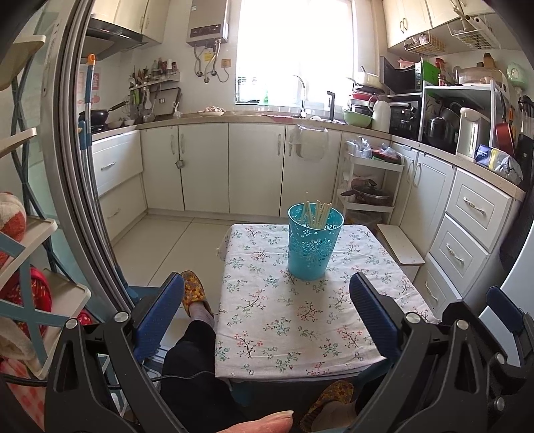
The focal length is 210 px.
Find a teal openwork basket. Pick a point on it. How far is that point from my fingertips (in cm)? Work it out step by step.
Where the fingertips would meet: at (265, 269), depth ~ 13.1 cm
Teal openwork basket: at (310, 245), depth ~ 42.6 cm
Ahead = object depth - fingertip depth = 42.6 - 13.1 = 29.5 cm
Right of the fingertips ~ 9.5 cm
Down from the fingertips ~ 2.8 cm
Distance = sqrt(ahead**2 + right**2 + down**2) = sqrt(29.5**2 + 9.5**2 + 2.8**2) = 31.1 cm
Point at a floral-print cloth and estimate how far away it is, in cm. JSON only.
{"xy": [280, 325], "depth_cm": 36.3}
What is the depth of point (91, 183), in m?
0.44
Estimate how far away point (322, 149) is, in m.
1.15
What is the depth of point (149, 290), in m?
0.88
